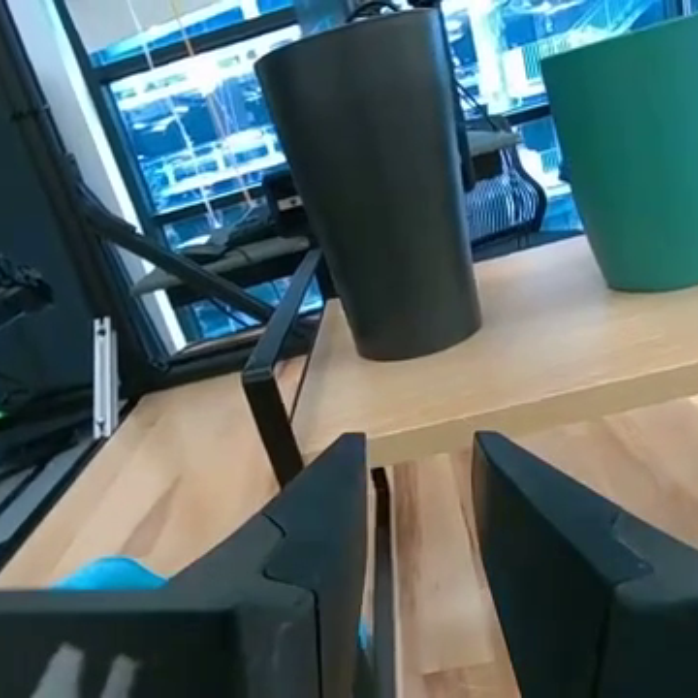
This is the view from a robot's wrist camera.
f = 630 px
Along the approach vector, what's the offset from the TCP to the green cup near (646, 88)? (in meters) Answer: 0.150
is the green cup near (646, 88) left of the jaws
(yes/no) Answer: no
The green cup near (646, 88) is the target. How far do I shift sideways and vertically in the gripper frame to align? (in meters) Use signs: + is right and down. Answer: [0.090, -0.065]
